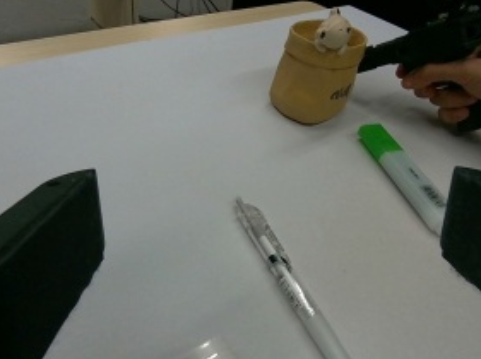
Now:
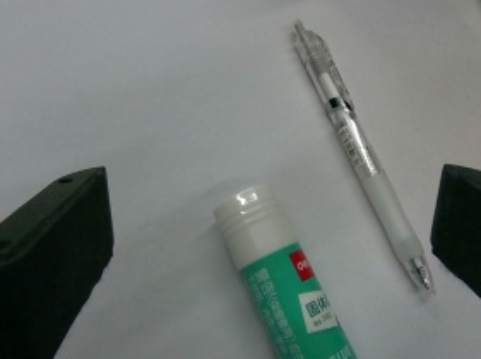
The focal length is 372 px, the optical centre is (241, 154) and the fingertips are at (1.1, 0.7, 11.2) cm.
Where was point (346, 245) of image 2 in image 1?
out of view
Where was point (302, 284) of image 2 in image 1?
out of view
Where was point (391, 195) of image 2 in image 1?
[328, 332]
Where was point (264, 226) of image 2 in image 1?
out of view
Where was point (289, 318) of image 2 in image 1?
out of view
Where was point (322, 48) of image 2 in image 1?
[258, 216]
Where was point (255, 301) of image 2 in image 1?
out of view
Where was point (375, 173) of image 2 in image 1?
[314, 314]
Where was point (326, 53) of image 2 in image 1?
[262, 220]
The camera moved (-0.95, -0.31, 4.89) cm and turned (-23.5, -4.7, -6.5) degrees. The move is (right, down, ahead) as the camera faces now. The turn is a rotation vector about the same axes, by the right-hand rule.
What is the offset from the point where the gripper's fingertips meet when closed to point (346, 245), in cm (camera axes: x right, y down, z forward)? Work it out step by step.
In image 1: out of view, so can't triangulate
Estimated depth ≈ 15.9 cm
Right of the camera = (x − centre x) × depth / focal length = (346 − 241) × 15.9 / 372 = 4.5 cm
Down from the camera = (y − centre y) × depth / focal length = (245 − 154) × 15.9 / 372 = 3.9 cm
Offset = (right, down, depth) − fingertips = (4.5, 3.9, 15.9) − (1.1, 0.7, 11.2) = (3.4, 3.2, 4.7) cm
Between the fingers? no
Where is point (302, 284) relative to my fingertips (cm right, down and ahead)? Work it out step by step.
In image 1: out of view, so can't triangulate
Estimated depth ≈ 12.5 cm
Right of the camera = (x − centre x) × depth / focal length = (302 − 241) × 12.5 / 372 = 2.0 cm
Down from the camera = (y − centre y) × depth / focal length = (284 − 154) × 12.5 / 372 = 4.4 cm
Offset = (right, down, depth) − fingertips = (2.0, 4.4, 12.5) − (1.1, 0.7, 11.2) = (0.9, 3.7, 1.3) cm
Between the fingers? no
